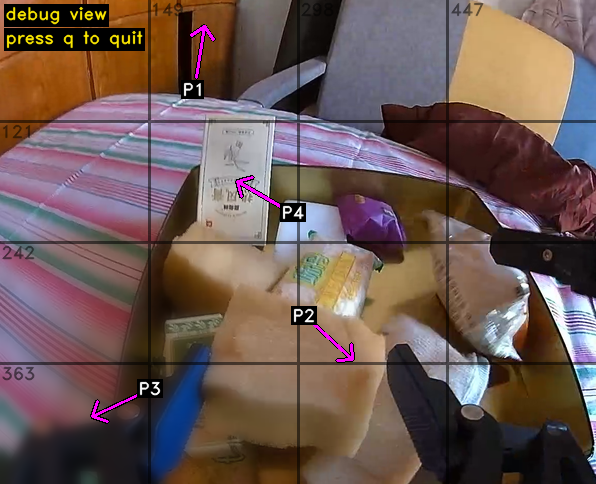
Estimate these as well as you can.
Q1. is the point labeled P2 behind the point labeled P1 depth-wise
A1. No.

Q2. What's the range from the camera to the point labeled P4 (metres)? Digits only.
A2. 0.216

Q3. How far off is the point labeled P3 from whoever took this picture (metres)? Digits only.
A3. 0.141

